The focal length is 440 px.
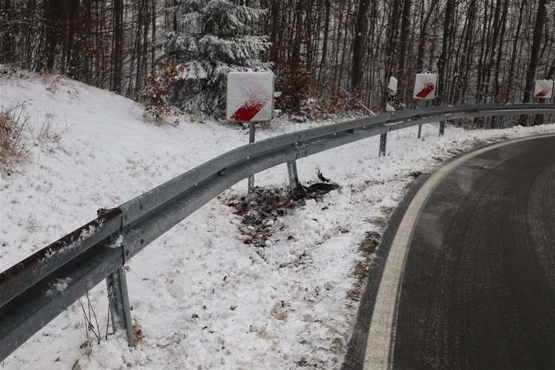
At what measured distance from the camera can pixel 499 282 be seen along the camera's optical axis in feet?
14.3

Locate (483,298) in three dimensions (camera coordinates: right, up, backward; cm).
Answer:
(191, -105, -406)

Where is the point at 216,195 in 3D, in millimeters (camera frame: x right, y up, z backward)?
(-716, -119, -5113)

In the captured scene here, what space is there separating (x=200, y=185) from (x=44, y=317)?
100 inches

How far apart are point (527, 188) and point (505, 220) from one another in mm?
2074

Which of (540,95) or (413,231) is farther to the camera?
(540,95)

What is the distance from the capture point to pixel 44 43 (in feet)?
41.0

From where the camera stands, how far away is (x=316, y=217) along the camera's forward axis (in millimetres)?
5902

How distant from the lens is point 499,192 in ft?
24.1

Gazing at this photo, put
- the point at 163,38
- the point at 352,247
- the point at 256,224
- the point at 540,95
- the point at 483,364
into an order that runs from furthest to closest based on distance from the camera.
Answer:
1. the point at 540,95
2. the point at 163,38
3. the point at 256,224
4. the point at 352,247
5. the point at 483,364

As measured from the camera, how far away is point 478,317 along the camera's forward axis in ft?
12.4

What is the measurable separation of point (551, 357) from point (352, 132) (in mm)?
5998

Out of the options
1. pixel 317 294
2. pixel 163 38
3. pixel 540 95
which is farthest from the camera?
pixel 540 95

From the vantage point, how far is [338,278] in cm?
440

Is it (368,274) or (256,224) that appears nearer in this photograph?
(368,274)

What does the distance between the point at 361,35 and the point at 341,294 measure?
1635cm

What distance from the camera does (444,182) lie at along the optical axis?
776 cm

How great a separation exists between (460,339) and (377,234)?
6.81ft

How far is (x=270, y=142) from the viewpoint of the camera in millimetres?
6410

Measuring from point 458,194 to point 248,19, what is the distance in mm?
9674

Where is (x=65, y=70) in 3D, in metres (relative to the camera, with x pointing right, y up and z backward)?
(-6.20, 3.33, -12.80)

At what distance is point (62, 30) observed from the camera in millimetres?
12367
